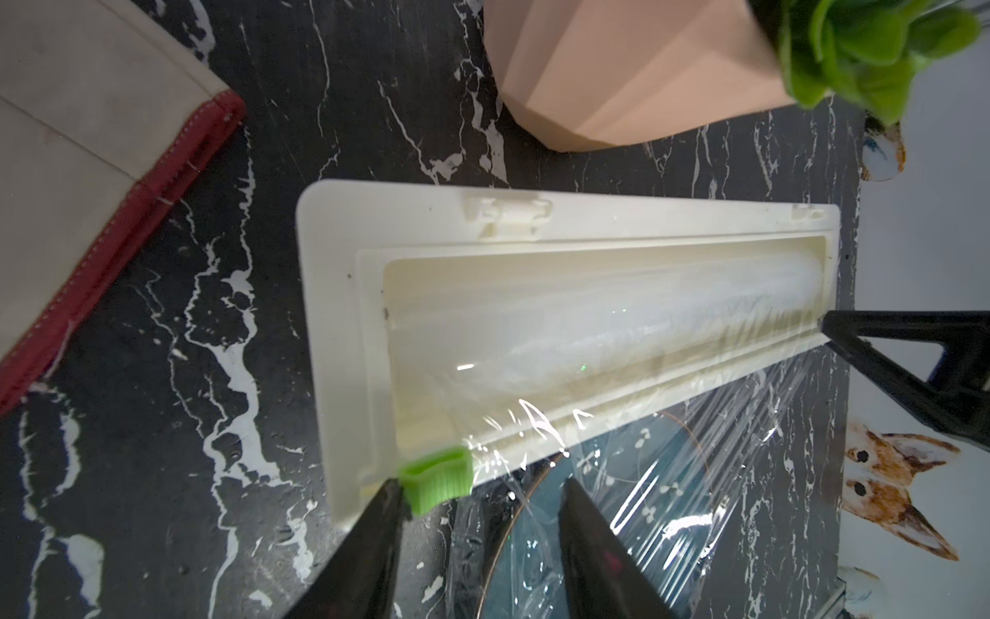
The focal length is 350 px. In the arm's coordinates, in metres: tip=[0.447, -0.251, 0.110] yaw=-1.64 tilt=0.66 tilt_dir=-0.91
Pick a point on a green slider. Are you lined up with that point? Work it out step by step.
Green slider: pixel (439, 478)
Spot straight below the gripper: (467, 480)
Error right in the picture ≈ -0.010 m
Error up in the picture ≈ 0.003 m
Picture right, in the arm's axes = (cos(yaw), sin(yaw)) = (cos(-1.64), sin(-1.64)) = (-0.069, -0.998)
Picture up, in the arm's axes = (-sin(yaw), cos(yaw)) = (0.998, -0.069)
Move = error right · picture right + error up · picture up = -0.010 · (-0.069, -0.998) + 0.003 · (0.998, -0.069) = (0.004, 0.010) m
Goal = tip + move = (0.447, -0.251) + (0.004, 0.010) = (0.451, -0.241) m
Distance to move = √(0.004² + 0.010²) = 0.011 m
Lined up (within 0.02 m)? 0.011 < 0.02, so yes
